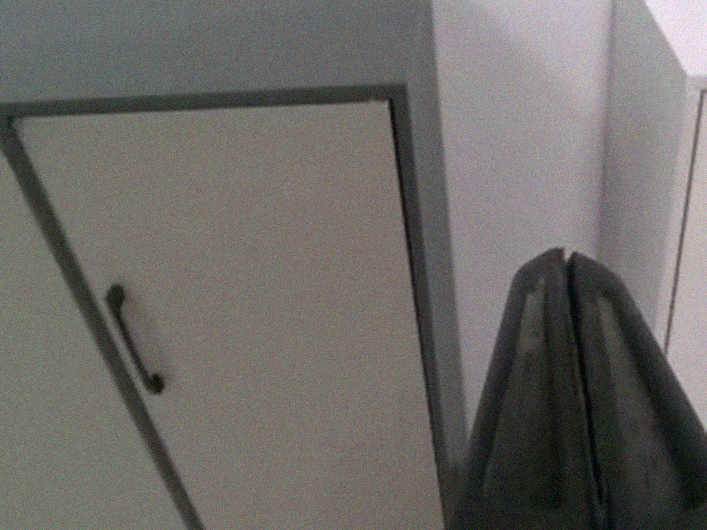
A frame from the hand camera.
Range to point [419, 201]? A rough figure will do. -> Point [419, 201] sits about 59cm away.
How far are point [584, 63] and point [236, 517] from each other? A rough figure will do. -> Around 63cm.
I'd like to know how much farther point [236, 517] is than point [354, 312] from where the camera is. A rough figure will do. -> I'd say 20cm.
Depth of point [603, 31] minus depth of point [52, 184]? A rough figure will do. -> The gap is 18cm.
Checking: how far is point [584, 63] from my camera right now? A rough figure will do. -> The camera is 83cm from point [584, 63].
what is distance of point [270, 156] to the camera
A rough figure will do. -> Roughly 59cm from the viewpoint.
